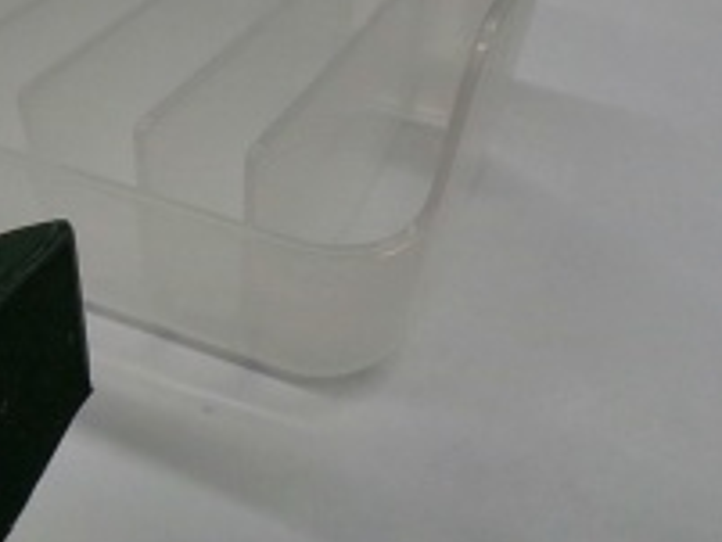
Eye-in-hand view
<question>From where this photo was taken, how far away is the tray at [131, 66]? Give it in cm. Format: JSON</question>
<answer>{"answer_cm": 19.4}</answer>
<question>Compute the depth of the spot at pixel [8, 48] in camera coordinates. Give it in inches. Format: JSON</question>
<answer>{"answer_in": 7.4}</answer>
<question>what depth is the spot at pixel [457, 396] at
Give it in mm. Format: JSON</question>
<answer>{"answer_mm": 193}</answer>
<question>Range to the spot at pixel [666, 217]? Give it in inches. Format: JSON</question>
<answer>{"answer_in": 9.8}</answer>
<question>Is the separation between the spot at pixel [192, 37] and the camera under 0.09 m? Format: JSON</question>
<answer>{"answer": false}</answer>
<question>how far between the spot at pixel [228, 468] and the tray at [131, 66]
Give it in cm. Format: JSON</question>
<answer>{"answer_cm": 10.1}</answer>
